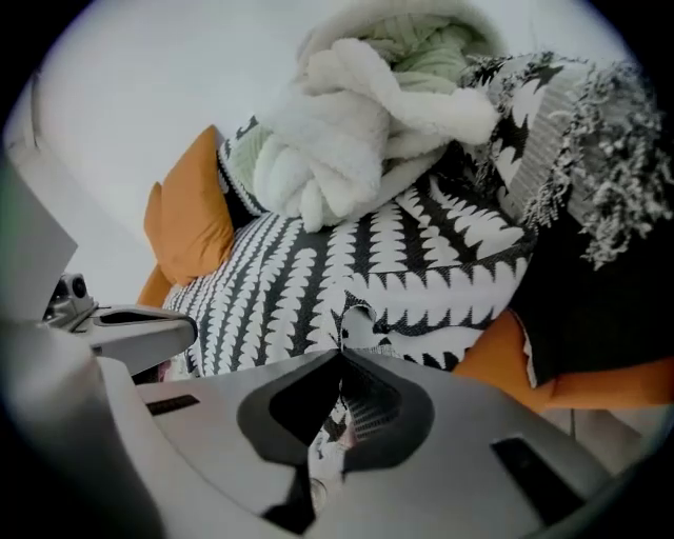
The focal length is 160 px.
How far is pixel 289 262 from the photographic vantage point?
264mm

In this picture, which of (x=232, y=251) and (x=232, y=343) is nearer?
(x=232, y=343)

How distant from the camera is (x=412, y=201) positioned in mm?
189

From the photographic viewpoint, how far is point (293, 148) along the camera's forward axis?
0.702 ft

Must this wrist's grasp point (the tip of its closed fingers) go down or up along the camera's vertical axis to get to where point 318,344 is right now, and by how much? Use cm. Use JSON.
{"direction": "down", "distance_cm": 3.1}

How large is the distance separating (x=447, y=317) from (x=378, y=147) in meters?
0.187

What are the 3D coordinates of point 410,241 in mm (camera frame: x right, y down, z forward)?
(87, -34, 183)

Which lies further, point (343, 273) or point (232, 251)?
point (232, 251)

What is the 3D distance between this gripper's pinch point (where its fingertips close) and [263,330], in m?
0.145

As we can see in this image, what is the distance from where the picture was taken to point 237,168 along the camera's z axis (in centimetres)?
27.4

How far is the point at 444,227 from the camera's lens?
143mm

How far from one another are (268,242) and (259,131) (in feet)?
0.769

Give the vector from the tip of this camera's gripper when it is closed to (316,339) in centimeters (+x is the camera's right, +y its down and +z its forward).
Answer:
(-1.9, 2.7, 6.6)

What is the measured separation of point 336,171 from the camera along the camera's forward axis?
0.175 meters

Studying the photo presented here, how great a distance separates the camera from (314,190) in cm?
22.6

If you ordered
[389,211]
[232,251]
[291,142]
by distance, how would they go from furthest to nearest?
[232,251]
[389,211]
[291,142]

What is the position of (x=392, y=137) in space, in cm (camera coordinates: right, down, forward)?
(6.4, -15.9, 15.3)

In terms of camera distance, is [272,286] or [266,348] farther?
[272,286]

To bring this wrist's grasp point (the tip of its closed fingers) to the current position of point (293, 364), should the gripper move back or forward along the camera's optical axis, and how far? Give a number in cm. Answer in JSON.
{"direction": "back", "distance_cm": 2.7}

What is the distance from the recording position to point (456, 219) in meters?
0.128

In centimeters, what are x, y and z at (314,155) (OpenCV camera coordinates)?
(-3.1, -14.4, 17.3)

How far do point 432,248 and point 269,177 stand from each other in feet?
0.953

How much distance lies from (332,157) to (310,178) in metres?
0.075

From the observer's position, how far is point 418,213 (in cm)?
17.9

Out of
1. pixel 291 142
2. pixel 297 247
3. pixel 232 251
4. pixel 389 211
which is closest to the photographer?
pixel 291 142

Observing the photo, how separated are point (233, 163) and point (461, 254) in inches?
17.18

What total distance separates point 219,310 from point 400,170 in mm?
405
